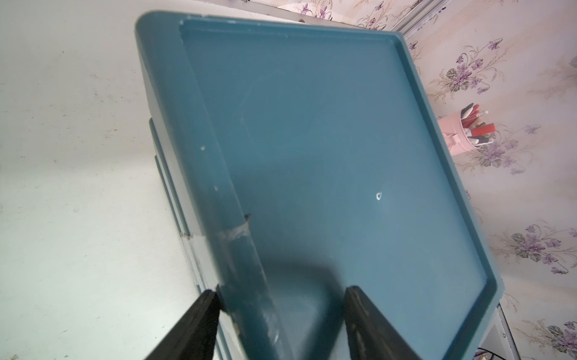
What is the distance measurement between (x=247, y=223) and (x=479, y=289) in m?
0.188

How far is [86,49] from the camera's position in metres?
0.249

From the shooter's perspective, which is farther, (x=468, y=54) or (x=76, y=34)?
(x=468, y=54)

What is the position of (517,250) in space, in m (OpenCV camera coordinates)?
(0.606, 0.175, 0.571)

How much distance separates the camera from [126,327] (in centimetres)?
21.8

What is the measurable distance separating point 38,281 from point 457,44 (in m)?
0.918

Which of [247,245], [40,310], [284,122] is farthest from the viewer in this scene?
[40,310]

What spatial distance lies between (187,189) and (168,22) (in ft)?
0.201

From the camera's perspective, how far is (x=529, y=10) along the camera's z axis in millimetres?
481

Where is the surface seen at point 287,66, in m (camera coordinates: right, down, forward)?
(-0.001, -0.057, 0.111)

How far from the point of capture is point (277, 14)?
0.445 m

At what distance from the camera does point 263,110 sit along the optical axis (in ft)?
0.323

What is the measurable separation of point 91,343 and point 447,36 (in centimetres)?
92.3

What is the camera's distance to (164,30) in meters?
0.078

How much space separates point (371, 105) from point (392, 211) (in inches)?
2.65

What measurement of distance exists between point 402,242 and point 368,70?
4.37 inches

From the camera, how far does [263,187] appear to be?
0.092 m

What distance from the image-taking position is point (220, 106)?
8.8 centimetres

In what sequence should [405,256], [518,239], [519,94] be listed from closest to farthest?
[405,256] → [519,94] → [518,239]

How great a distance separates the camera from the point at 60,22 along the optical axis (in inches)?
9.48

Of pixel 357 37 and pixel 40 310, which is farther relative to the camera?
pixel 40 310

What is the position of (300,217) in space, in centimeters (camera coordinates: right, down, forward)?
(0.5, 1.6, 9.8)

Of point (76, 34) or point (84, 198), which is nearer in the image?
point (84, 198)
